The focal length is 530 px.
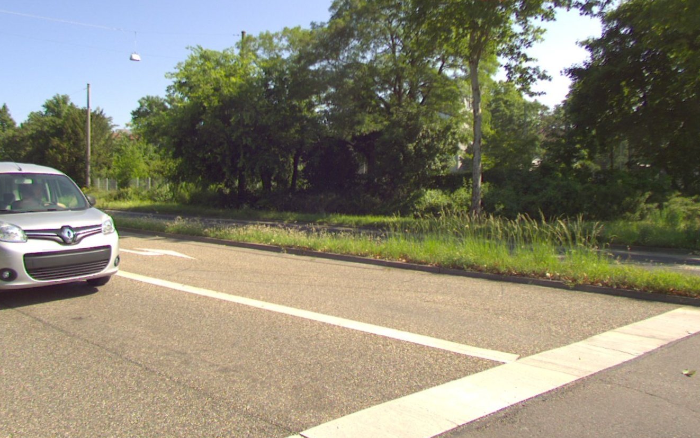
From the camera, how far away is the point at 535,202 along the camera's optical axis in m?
21.8

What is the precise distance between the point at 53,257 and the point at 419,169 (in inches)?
708

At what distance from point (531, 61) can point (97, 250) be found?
57.3 ft

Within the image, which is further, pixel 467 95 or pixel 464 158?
pixel 464 158

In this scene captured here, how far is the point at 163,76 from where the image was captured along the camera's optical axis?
975 inches

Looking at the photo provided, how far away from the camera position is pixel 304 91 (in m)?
22.3

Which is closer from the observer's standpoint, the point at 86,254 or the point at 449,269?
the point at 86,254

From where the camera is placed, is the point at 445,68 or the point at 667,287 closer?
the point at 667,287

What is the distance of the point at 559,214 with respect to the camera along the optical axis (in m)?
21.5

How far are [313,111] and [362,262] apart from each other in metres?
20.0

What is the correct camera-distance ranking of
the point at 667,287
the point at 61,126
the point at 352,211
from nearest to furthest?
1. the point at 667,287
2. the point at 352,211
3. the point at 61,126

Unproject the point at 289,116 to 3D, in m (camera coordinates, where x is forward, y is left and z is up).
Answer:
(25.69, 3.00, 4.94)

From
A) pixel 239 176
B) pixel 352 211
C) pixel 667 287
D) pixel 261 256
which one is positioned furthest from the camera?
pixel 239 176

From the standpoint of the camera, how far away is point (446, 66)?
29423mm

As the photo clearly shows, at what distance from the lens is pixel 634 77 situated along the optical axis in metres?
24.1

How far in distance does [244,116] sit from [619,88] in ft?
55.7

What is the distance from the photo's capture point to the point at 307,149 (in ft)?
82.4

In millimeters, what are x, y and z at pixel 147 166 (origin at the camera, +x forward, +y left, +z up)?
(57950, 23083, 5782)

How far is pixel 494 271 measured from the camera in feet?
27.4

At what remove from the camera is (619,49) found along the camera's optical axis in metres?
24.6

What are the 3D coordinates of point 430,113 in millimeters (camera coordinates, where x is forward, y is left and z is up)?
(23356, -3458, 4484)

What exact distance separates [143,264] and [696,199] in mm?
21666

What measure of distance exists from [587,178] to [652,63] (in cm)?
558
